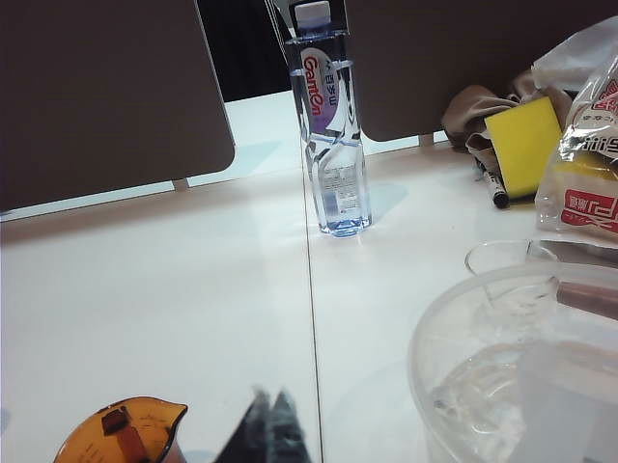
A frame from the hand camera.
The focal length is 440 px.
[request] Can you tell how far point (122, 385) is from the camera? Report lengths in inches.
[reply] 13.3 in
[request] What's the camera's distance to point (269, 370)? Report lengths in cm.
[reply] 32.6 cm
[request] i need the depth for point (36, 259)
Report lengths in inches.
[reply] 22.4 in
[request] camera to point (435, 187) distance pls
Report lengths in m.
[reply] 0.556 m
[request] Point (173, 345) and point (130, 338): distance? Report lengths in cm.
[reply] 4.8 cm
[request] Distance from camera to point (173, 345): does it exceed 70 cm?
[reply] no
